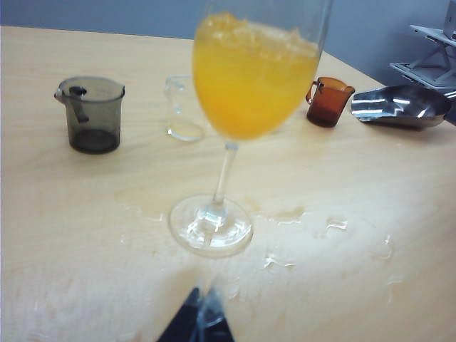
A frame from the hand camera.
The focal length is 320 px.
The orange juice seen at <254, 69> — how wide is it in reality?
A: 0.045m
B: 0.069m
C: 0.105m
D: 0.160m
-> B
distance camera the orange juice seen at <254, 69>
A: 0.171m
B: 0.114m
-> A
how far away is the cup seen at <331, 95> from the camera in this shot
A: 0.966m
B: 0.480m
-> B
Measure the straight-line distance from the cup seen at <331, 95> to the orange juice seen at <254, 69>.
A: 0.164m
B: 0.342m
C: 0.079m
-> B
